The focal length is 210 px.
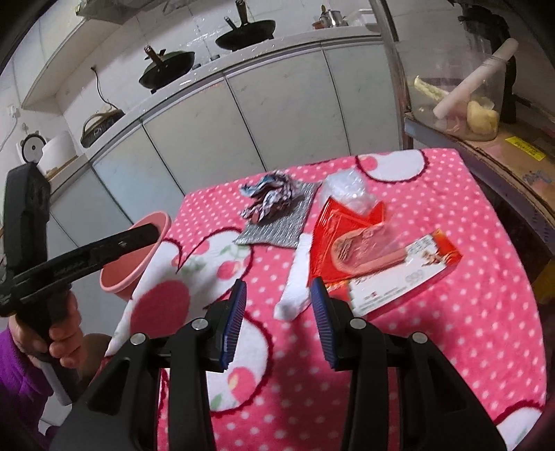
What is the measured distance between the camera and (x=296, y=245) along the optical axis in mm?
235

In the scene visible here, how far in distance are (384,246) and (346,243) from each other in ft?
0.120

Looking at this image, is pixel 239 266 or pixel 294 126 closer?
pixel 239 266

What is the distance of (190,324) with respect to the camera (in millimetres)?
76

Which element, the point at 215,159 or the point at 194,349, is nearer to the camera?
the point at 194,349

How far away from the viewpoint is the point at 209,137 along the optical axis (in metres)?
0.785

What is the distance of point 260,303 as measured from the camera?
203 mm

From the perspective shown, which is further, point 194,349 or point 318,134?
point 318,134

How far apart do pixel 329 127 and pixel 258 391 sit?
915 mm

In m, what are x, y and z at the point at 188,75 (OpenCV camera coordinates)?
(-0.335, -0.571, 0.595)

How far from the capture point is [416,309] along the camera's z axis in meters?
0.143

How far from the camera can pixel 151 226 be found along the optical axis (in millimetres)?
167

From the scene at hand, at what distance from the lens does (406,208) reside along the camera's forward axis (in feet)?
0.731

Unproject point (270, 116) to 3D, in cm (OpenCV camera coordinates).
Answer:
(-3.1, -44.6, 76.4)

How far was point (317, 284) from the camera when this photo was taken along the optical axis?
11.3cm

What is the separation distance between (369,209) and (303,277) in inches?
3.72

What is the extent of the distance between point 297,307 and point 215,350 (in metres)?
0.117
